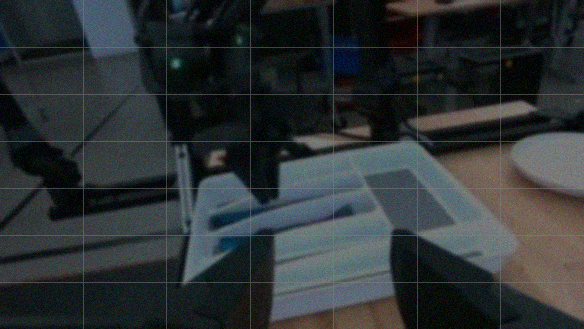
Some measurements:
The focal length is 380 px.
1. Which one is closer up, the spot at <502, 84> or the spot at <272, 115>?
The spot at <272, 115>
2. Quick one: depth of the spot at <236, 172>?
45 centimeters
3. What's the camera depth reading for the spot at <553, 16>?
322 centimeters
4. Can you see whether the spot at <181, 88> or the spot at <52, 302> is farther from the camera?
The spot at <52, 302>
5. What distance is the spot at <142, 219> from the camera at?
221 centimeters
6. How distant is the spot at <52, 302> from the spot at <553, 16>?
414 centimeters
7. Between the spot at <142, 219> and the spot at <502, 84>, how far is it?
235 centimeters
